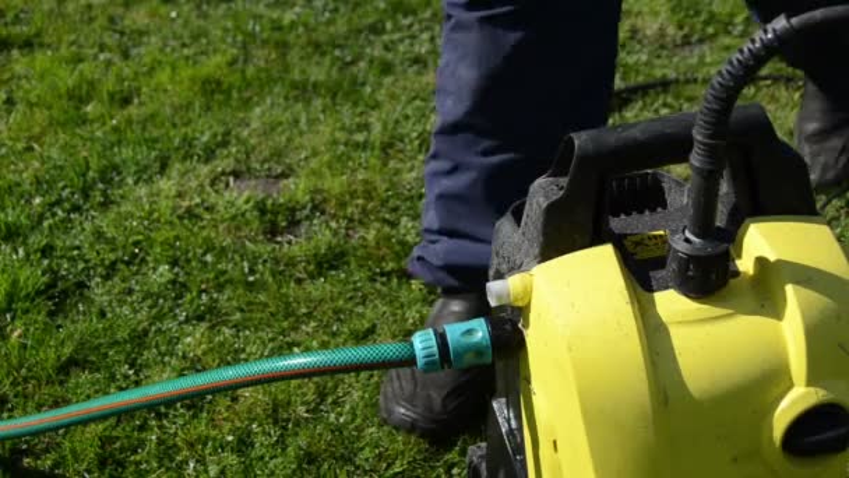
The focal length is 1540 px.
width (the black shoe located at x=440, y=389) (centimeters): 9.5
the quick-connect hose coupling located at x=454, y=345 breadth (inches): 1.2
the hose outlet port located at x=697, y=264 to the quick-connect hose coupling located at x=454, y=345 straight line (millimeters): 194
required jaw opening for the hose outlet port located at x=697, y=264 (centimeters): 4.3
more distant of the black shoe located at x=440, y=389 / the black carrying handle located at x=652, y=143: black shoe
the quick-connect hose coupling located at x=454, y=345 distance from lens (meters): 1.070
